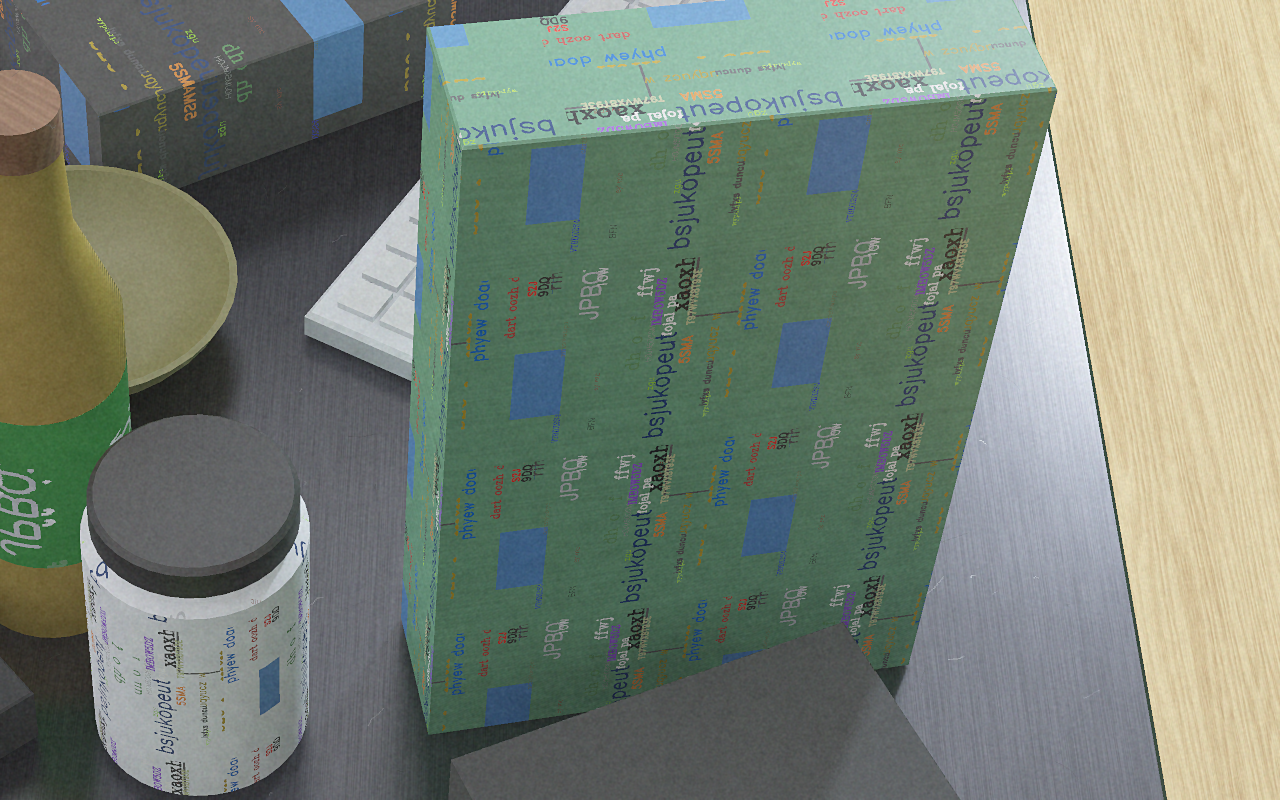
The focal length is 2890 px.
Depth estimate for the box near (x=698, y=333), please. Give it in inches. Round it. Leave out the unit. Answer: 35
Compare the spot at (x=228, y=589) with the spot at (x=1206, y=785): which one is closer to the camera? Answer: spot at (x=228, y=589)
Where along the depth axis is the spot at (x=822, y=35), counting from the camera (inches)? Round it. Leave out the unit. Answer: 34
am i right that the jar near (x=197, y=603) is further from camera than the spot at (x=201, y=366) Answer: Nope.
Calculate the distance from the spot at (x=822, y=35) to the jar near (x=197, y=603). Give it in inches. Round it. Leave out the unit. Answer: 11
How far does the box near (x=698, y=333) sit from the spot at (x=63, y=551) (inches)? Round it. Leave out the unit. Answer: 10
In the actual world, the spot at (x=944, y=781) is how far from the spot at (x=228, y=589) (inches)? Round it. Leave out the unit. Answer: 9
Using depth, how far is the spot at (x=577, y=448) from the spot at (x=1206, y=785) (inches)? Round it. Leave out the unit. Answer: 49
